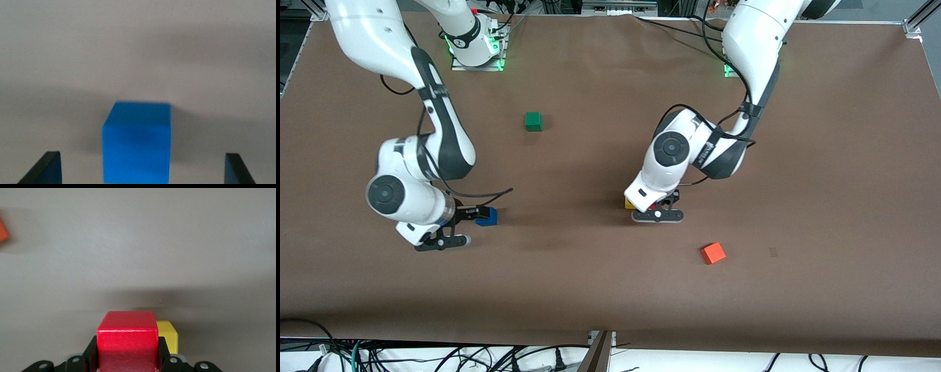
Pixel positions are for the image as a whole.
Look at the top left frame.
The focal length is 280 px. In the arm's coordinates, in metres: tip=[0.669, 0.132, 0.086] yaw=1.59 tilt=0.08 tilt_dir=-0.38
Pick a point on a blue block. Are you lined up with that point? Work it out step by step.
Blue block: at (137, 143)
Going straight down, the gripper lands at: (150, 128)
Error right in the image ≈ -0.009 m
Error up in the image ≈ -0.011 m
Image right, in the arm's axes = (cos(yaw), sin(yaw)) = (cos(1.59), sin(1.59)) = (-0.019, 1.000)
Image up, in the arm's axes = (-sin(yaw), cos(yaw)) = (-1.000, -0.019)
Move = error right * image right + error up * image up = -0.009 * (-0.019, 1.000) + (-0.011) * (-1.000, -0.019) = (0.011, -0.009) m
New position = tip + move = (0.669, 0.132) + (0.011, -0.009) = (0.680, 0.123) m
Distance to move = sqrt(0.011^2 + (-0.009)^2) = 0.014 m
Lined up (within 0.02 m)? 0.014 < 0.02, so yes
